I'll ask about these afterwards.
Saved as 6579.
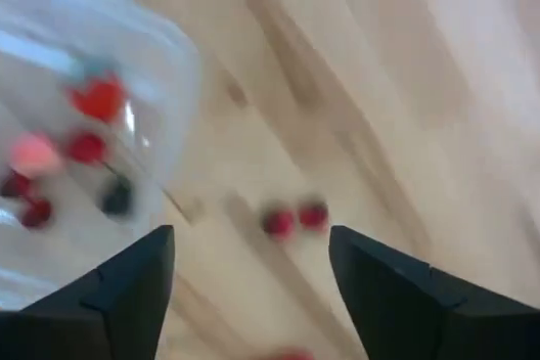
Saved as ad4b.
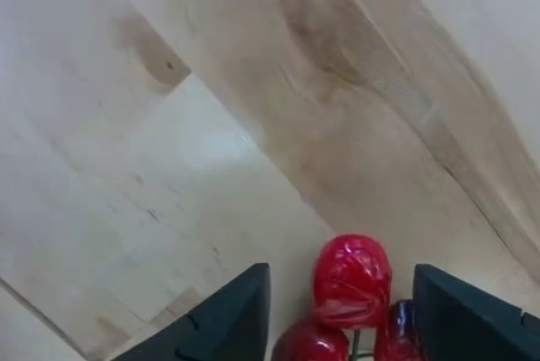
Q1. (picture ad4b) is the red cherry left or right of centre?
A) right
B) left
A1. A

